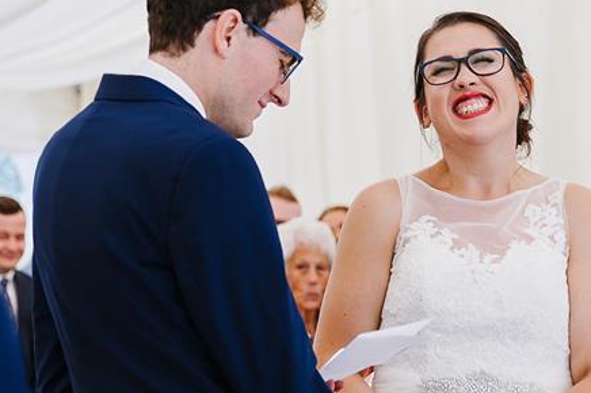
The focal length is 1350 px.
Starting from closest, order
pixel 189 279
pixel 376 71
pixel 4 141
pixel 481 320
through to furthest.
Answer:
pixel 189 279 < pixel 481 320 < pixel 376 71 < pixel 4 141

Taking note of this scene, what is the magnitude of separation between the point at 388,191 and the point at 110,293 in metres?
1.03

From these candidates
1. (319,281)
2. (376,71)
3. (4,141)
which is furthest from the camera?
(4,141)

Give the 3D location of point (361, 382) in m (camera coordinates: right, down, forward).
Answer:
(0.13, 0.38, 2.75)

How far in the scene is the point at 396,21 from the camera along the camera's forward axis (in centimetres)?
910

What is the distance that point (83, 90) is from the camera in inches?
500

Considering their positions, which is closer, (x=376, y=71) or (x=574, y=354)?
(x=574, y=354)

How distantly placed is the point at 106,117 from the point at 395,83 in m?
7.18

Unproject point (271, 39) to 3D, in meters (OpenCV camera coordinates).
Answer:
(-0.04, -0.26, 2.20)

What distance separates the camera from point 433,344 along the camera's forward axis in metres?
2.74

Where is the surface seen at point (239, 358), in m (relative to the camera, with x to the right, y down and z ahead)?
(-0.08, 0.23, 1.94)

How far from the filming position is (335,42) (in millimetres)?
9768

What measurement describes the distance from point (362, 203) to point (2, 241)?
429cm

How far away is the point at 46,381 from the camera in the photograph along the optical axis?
2361 mm

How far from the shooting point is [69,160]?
205cm

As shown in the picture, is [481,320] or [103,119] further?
[481,320]

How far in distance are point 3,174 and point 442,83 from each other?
11.3 meters

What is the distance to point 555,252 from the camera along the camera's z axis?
2731 millimetres

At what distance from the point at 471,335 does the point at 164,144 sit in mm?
1003

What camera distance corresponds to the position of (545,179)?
289 centimetres

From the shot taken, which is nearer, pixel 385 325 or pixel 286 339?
pixel 286 339

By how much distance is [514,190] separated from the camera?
2857 millimetres

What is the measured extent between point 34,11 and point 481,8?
10.3 ft
